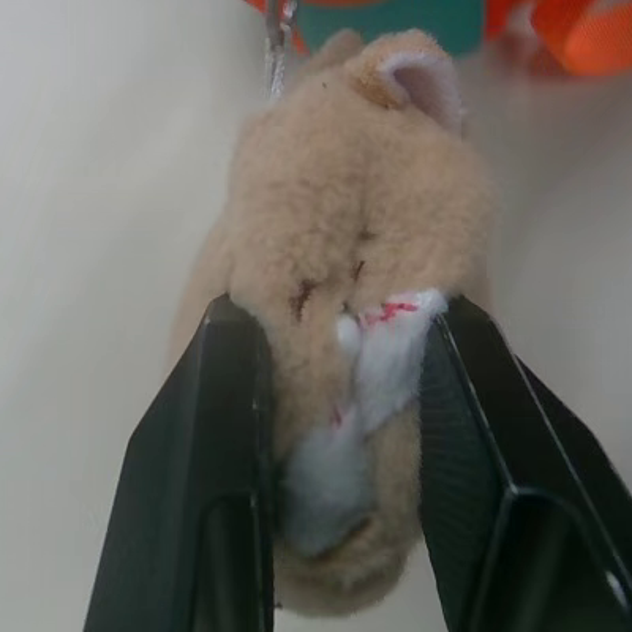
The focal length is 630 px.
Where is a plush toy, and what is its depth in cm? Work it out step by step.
Pixel: (351, 228)
Endpoints: (192, 273), (424, 341)
Apparent span = √((424 - 192)² + (341 - 273)²) = 242 px
Real span ≈ 3.5 cm
Distance = focal length · real span / apparent span = 630 · 3.5 / 242 = 9.1 cm
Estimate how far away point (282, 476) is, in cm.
7.7
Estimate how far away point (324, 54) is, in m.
0.11
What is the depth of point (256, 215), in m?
0.09
